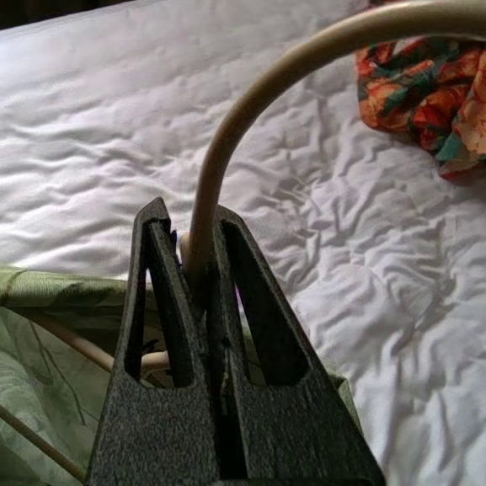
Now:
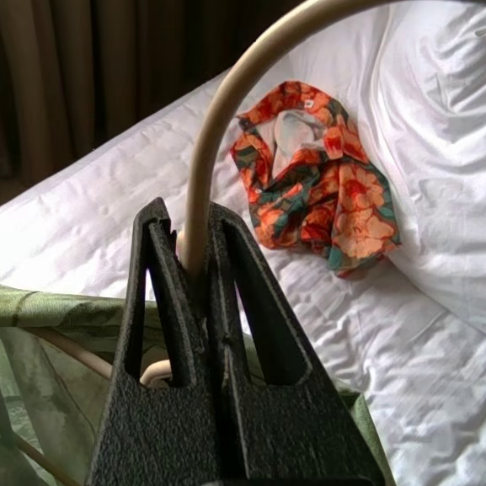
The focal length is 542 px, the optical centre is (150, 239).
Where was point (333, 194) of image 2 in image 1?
[469, 77]
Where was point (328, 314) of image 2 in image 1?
[421, 209]
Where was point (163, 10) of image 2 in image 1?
out of view
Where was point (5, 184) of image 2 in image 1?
hidden
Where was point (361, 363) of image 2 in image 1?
[449, 268]
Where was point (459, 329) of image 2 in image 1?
out of view
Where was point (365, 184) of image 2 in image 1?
out of view
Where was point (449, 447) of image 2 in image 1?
out of view
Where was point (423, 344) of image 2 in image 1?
out of view
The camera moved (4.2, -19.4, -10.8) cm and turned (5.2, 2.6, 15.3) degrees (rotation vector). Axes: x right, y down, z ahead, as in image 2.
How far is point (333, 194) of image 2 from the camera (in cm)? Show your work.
In image 1: (469, 77)
Lens distortion: small
With the camera's turn undone = (469, 77) rotated by (-5.2, -2.6, -15.3) degrees = (384, 61)
Parallax in y = 61 - 194 = -133 px
Pixels from centre = 61 - 239 = -178 px
Depth = (focal length · move down - pixels from centre · move ahead) / parallax = (542 · (-19.4) - (-178) · (-10.8)) / (-133) = (-10514.8 - 1922.4) / (-133) = -12437.2 / (-133) = 93.5 cm
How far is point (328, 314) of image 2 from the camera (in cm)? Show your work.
In image 1: (421, 209)
Lens distortion: small
With the camera's turn undone = (421, 209) rotated by (-5.2, -2.6, -15.3) degrees = (379, 192)
Parallax in y = 192 - 314 = -122 px
Pixels from centre = 192 - 239 = -47 px
Depth = (focal length · move down - pixels from centre · move ahead) / parallax = (542 · (-19.4) - (-47) · (-10.8)) / (-122) = (-10514.8 - 507.6) / (-122) = -11022.4 / (-122) = 90.3 cm
